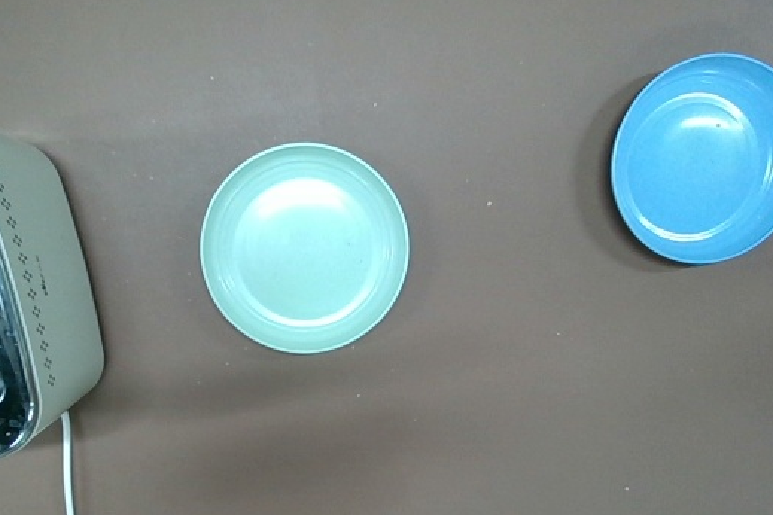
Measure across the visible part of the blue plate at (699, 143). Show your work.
True size ≈ 19.4 cm
Opposite edges: (697, 57), (697, 262)
Size in pixels = 262 − 57 = 205 px
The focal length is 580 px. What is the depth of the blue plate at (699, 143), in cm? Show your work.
Depth = focal length × true size / size in pixels = 580 × 19.4 / 205 = 54.9 cm
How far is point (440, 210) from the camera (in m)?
0.57
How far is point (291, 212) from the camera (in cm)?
55.7
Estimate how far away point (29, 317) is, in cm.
40.9
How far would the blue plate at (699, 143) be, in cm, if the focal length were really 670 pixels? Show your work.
Depth = focal length × true size / size in pixels = 670 × 19.4 / 205 = 63.4 cm
